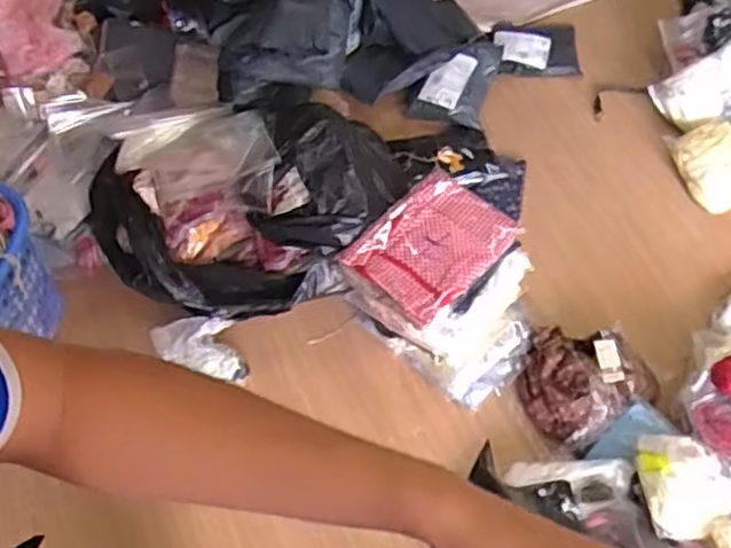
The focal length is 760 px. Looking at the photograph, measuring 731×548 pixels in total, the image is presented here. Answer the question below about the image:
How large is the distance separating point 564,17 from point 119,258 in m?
1.31

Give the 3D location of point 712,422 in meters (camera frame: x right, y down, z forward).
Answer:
(0.644, 0.276, 1.415)

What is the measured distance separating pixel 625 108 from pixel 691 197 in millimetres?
290

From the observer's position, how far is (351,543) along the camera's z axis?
1.38 metres

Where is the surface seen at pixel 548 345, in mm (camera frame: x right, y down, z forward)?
(377, 148, 1573)

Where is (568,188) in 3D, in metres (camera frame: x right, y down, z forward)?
(0.502, -0.211, 1.879)

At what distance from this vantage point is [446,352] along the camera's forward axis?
59.86 inches

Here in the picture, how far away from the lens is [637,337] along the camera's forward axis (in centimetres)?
178.6

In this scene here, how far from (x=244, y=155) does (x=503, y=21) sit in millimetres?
914

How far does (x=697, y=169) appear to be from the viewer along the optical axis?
1810 millimetres

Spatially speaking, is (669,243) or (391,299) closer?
(391,299)

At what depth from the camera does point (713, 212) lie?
5.922ft

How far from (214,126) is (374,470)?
1.38 metres

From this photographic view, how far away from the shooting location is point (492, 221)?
1.53 m

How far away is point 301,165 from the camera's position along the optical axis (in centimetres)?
152.1

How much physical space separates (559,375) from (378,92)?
85.9cm

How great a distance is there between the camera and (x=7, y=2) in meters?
1.78

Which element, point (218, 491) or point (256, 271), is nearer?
point (218, 491)

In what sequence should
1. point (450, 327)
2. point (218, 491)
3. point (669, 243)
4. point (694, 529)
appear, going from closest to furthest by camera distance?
1. point (218, 491)
2. point (694, 529)
3. point (450, 327)
4. point (669, 243)

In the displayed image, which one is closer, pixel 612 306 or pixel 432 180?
pixel 432 180

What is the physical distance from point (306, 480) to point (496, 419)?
1.22 meters

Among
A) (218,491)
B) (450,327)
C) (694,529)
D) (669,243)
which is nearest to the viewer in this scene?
(218,491)

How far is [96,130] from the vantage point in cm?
173.2
